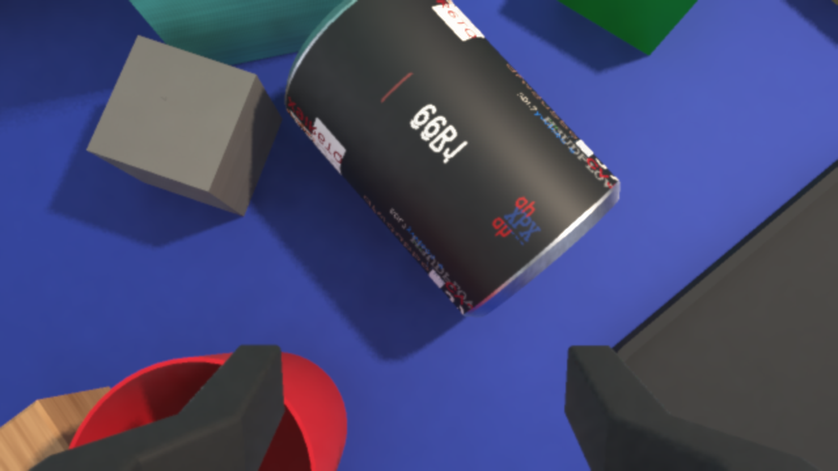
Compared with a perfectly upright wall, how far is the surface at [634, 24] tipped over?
approximately 0°
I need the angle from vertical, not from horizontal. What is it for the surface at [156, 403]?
approximately 1°
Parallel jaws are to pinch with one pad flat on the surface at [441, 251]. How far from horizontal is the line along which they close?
approximately 34°
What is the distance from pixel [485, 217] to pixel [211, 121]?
approximately 4 inches
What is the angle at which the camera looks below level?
approximately 81°
